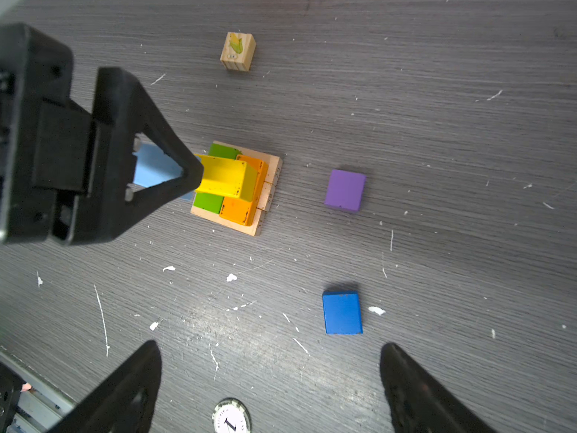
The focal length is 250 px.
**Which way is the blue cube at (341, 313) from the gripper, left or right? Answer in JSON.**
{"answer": "right"}

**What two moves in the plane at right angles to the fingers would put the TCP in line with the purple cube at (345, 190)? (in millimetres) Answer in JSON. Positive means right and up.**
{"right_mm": 67, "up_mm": 6}

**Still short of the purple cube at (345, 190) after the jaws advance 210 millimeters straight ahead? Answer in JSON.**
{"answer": false}

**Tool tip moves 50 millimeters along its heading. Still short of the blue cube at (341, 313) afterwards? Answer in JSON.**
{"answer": true}

